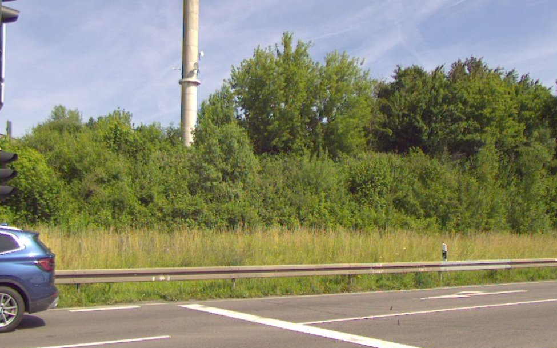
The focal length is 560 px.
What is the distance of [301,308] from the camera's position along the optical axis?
11.5m

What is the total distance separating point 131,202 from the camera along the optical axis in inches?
1194

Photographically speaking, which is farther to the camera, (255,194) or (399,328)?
(255,194)

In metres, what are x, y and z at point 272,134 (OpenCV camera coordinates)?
(-0.56, -2.80, 42.19)

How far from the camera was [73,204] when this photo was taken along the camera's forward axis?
29.0 metres

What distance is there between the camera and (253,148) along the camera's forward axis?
139 feet

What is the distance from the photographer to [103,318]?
30.5ft

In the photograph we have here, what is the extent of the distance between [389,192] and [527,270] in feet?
51.2

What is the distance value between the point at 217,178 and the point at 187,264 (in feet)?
59.1

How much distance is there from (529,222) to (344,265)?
31.1 metres

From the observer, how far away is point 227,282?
1449cm

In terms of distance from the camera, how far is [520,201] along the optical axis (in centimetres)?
4347

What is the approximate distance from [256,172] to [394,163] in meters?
10.2

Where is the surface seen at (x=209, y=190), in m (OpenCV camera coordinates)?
(-4.12, 0.95, 33.12)

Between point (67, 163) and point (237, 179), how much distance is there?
10102 millimetres

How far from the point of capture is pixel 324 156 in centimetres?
3879

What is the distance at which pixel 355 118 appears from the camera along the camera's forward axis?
143 feet

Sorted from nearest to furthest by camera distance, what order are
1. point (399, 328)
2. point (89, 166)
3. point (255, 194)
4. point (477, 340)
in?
1. point (477, 340)
2. point (399, 328)
3. point (89, 166)
4. point (255, 194)

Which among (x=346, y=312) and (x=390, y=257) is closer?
(x=346, y=312)

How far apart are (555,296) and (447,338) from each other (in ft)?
24.5

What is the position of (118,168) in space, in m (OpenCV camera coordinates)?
(-8.91, -0.33, 30.65)

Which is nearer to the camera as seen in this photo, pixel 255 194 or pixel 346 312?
pixel 346 312

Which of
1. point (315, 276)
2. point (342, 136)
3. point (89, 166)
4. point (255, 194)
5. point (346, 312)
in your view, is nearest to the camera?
point (346, 312)
